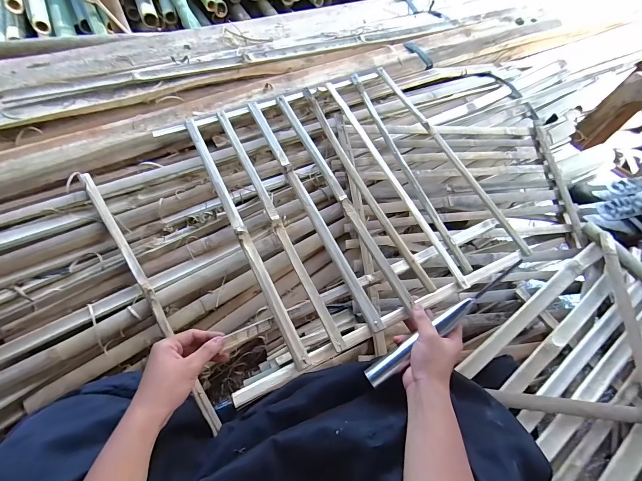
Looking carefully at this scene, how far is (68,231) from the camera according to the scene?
0.589m

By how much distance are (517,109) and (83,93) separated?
1.027 m

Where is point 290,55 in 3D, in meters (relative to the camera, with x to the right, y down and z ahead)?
(-0.081, -0.491, 0.872)

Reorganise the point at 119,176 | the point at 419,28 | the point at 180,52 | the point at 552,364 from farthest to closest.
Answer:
the point at 419,28
the point at 180,52
the point at 119,176
the point at 552,364

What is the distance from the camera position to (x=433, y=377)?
410 mm

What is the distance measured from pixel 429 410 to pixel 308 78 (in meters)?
0.731

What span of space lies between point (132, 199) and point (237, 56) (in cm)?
47.0

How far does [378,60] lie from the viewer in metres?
0.843

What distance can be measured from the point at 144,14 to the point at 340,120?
1.387 metres

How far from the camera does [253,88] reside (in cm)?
76.1

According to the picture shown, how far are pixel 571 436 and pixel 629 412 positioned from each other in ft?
0.345

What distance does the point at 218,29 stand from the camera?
0.908m

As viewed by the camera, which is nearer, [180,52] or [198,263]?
[198,263]

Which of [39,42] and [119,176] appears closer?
[119,176]

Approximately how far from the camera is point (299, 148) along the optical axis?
710 mm

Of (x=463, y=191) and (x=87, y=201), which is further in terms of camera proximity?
(x=463, y=191)

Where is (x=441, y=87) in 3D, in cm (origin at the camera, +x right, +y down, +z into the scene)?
(31.1, -39.5, 84.8)

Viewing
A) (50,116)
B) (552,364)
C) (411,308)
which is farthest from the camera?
(50,116)

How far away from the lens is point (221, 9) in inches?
66.54

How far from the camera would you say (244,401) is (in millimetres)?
401

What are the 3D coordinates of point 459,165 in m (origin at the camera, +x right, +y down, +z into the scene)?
(0.272, -0.148, 0.651)

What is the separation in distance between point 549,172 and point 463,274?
425 millimetres

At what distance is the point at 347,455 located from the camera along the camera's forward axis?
1.296ft
